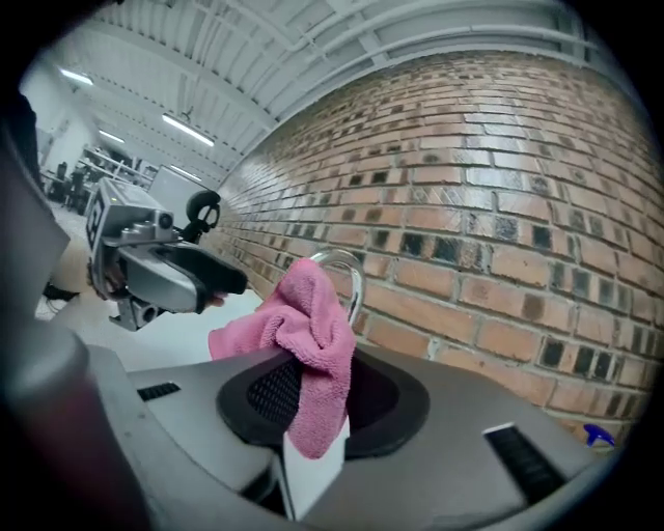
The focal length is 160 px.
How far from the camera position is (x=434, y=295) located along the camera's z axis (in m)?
0.247

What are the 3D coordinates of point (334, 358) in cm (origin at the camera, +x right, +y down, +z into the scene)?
(0.3, 5.6, 8.4)

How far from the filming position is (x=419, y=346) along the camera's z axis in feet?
0.774

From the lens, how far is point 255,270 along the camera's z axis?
661mm

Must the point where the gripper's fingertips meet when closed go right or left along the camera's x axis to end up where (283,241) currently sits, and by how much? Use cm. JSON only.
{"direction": "left", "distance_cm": 16.5}

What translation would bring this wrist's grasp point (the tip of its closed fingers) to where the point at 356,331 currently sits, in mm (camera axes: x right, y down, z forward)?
(66, 92, 212)

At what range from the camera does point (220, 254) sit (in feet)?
3.734

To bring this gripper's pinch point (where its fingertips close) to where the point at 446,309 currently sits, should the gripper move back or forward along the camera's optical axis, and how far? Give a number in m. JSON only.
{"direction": "forward", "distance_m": 0.120}

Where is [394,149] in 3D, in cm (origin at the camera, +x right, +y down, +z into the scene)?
(19.4, -33.6, 37.9)

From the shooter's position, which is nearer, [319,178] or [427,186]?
[427,186]

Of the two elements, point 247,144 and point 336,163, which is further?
point 247,144

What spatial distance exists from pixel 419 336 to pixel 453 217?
0.238 meters

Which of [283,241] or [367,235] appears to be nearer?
[367,235]

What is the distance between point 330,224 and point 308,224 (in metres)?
0.097

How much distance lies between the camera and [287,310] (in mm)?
100

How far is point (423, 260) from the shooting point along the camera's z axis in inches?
10.76

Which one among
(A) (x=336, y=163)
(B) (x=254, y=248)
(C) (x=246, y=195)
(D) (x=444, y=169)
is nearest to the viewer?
(D) (x=444, y=169)

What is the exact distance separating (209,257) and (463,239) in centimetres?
39.9

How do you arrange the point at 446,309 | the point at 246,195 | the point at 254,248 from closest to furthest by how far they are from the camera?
the point at 446,309, the point at 254,248, the point at 246,195

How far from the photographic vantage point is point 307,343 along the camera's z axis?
0.088 meters

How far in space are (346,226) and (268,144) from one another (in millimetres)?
1644

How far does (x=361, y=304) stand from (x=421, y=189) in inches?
11.48

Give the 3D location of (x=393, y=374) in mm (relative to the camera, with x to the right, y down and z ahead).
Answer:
(32, 54, 64)

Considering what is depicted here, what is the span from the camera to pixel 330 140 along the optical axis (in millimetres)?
604

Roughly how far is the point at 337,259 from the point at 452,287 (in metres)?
0.212

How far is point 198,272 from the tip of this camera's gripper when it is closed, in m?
0.158

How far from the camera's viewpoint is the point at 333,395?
82 mm
